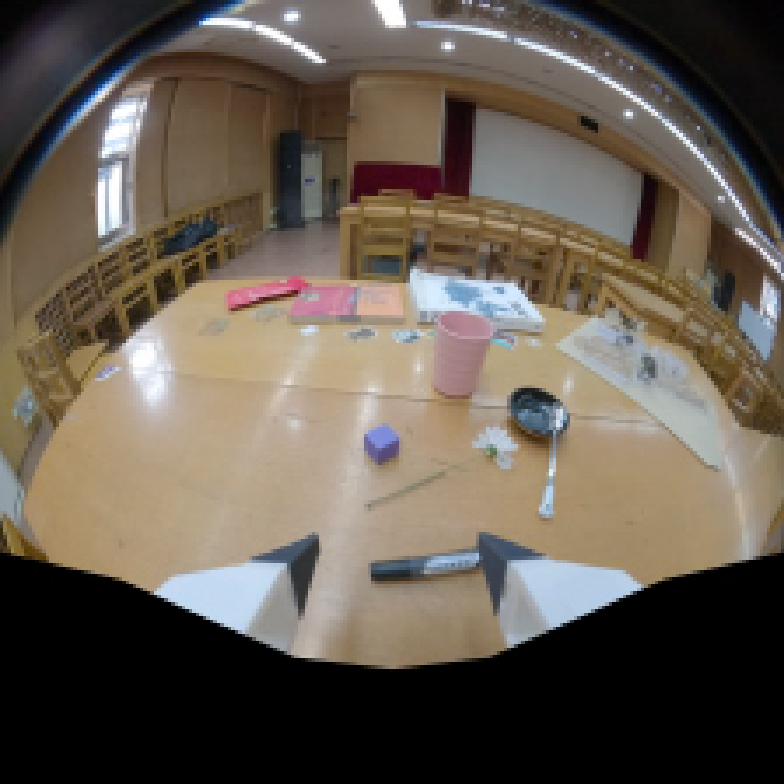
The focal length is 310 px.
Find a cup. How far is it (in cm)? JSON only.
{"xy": [460, 337], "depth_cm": 37.0}
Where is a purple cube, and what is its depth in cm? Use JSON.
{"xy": [383, 442], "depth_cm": 33.0}
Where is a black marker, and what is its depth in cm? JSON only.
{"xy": [467, 558], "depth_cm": 23.8}
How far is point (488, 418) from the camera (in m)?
0.41
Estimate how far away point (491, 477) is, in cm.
33.3
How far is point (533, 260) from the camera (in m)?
2.40
